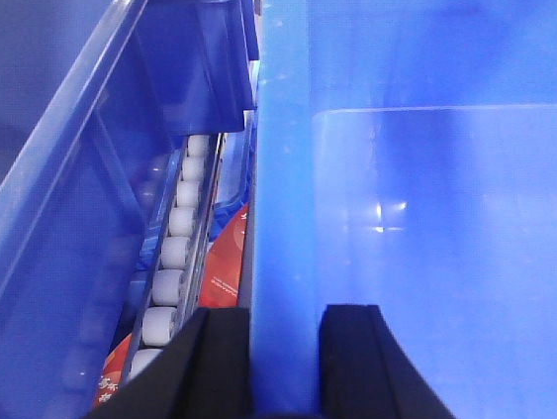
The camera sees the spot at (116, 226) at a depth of 14.3 in.
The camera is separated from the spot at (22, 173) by 8.9 in.
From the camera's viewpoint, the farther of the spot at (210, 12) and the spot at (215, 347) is the spot at (210, 12).
